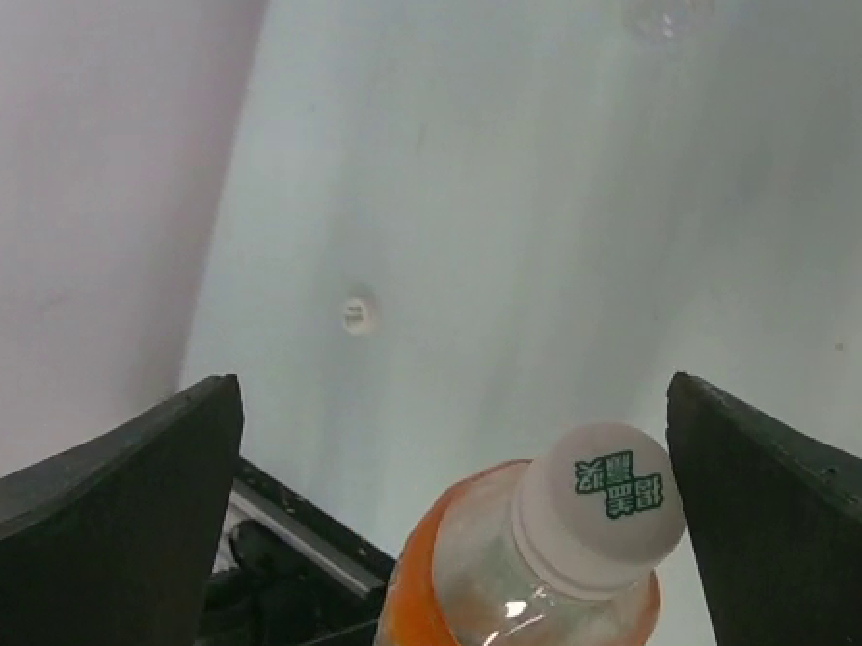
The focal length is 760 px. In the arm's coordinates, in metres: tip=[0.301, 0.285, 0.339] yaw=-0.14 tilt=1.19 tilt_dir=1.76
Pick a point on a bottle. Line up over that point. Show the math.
Bottle: pixel (519, 612)
Going straight down, the gripper lands at: (838, 425)
Gap right in the picture ≈ 0.005 m (measured in the arm's xy plane; from this camera angle, the point appears left of the landing spot)
Gap up in the picture ≈ -0.043 m
Picture right, in the arm's axes = (cos(yaw), sin(yaw)) = (cos(-0.14), sin(-0.14)) = (0.990, -0.140)
Picture up, in the arm's axes = (-sin(yaw), cos(yaw)) = (0.140, 0.990)
Move = gap right * picture right + gap up * picture up = 0.005 * (0.990, -0.140) + (-0.043) * (0.140, 0.990) = (-0.001, -0.043) m
New position = tip + move = (0.301, 0.285) + (-0.001, -0.043) = (0.300, 0.242) m
Length of the move = sqrt((-0.001)^2 + (-0.043)^2) = 0.043 m
Lined up before moving (within 0.02 m)? 0.043 >= 0.02, so no
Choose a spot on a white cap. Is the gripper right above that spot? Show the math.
White cap: pixel (596, 515)
Going straight down, the gripper lands at: (838, 425)
Gap right in the picture ≈ 0.025 m (measured in the arm's xy plane; from this camera angle, the point appears left of the landing spot)
Gap up in the picture ≈ -0.023 m
Picture right, in the arm's axes = (cos(yaw), sin(yaw)) = (cos(-0.14), sin(-0.14)) = (0.990, -0.140)
Picture up, in the arm's axes = (-sin(yaw), cos(yaw)) = (0.140, 0.990)
Move = gap right * picture right + gap up * picture up = 0.025 * (0.990, -0.140) + (-0.023) * (0.140, 0.990) = (0.022, -0.026) m
New position = tip + move = (0.301, 0.285) + (0.022, -0.026) = (0.323, 0.259) m
Length of the move = sqrt(0.022^2 + (-0.026)^2) = 0.034 m
Lined up (within 0.02 m)? 0.034 >= 0.02, so no
